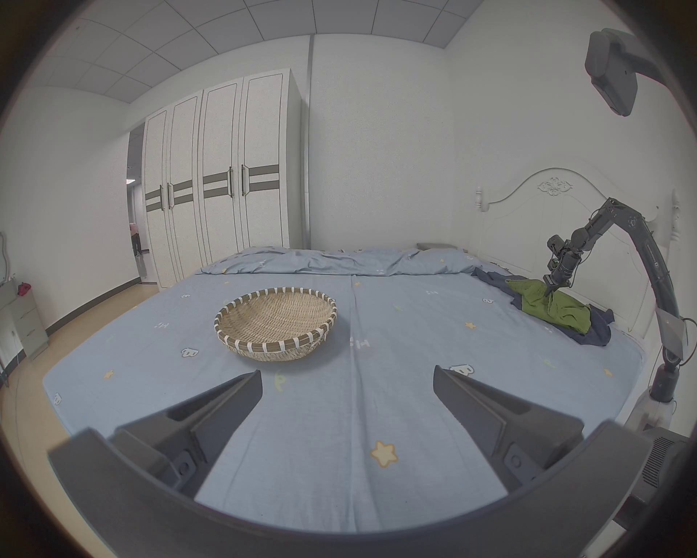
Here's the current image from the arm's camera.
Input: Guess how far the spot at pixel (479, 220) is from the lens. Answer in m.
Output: 1.330 meters.
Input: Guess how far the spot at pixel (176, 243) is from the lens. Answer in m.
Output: 1.340 meters.
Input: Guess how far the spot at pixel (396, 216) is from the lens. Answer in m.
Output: 1.864 meters.
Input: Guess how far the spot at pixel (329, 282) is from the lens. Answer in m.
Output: 0.802 meters.
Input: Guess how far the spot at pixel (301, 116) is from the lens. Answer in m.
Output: 1.472 meters.
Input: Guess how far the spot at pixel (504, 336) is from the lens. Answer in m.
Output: 0.409 meters.
